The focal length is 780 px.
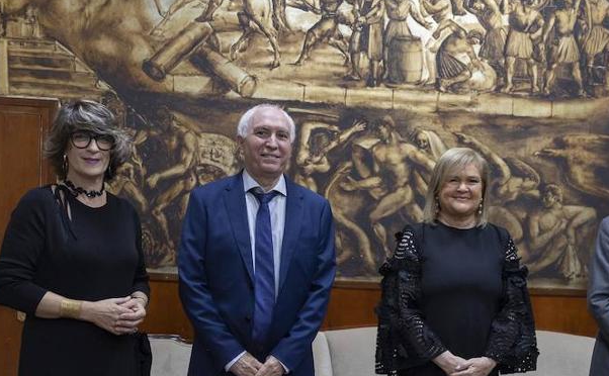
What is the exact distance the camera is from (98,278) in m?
2.99

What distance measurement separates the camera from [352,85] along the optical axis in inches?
204

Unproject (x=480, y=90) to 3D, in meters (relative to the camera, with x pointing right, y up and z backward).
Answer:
(1.17, 0.65, -5.17)

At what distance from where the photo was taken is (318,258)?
3411 millimetres

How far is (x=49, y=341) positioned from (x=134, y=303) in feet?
1.06

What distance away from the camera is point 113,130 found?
120 inches

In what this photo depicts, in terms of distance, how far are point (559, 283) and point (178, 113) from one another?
2.77 m

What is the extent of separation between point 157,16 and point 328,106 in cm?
123

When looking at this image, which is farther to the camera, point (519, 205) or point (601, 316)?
point (519, 205)

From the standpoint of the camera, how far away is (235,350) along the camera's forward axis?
10.6ft

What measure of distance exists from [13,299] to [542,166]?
3.51 m

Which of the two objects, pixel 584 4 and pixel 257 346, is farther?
pixel 584 4

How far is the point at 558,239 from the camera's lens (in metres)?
5.12

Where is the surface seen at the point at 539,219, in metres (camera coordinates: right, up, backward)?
(1.59, -0.21, -5.14)

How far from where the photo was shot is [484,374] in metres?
3.11

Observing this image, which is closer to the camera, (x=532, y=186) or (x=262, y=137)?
(x=262, y=137)

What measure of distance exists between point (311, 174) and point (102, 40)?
5.14 ft

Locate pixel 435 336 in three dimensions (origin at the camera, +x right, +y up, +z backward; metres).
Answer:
(0.55, -0.62, -3.17)

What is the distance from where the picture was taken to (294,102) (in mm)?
5209

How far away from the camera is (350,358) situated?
4.79 meters

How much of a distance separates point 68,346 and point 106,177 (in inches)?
27.0
